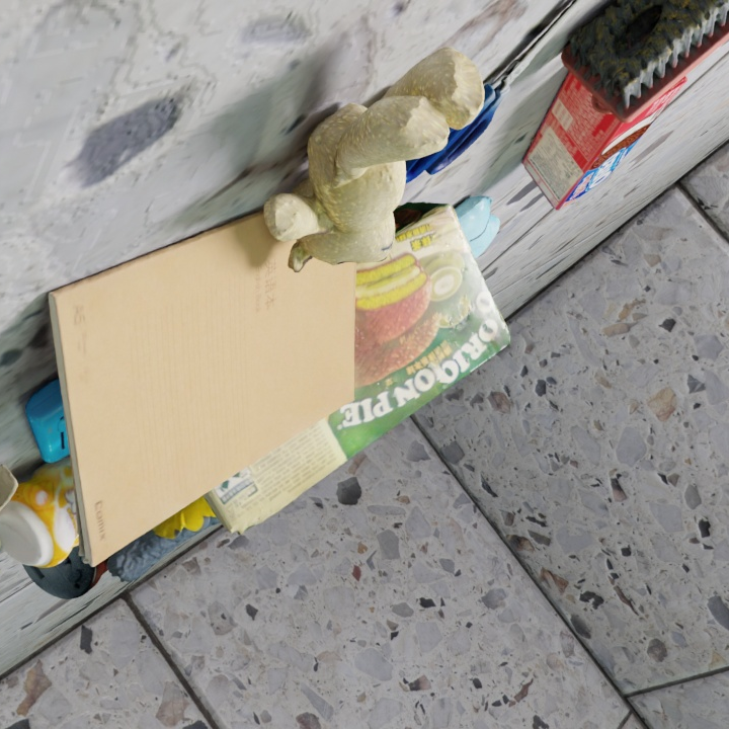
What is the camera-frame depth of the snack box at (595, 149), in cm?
71.8
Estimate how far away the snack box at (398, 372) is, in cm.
62.8
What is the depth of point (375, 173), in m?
0.39
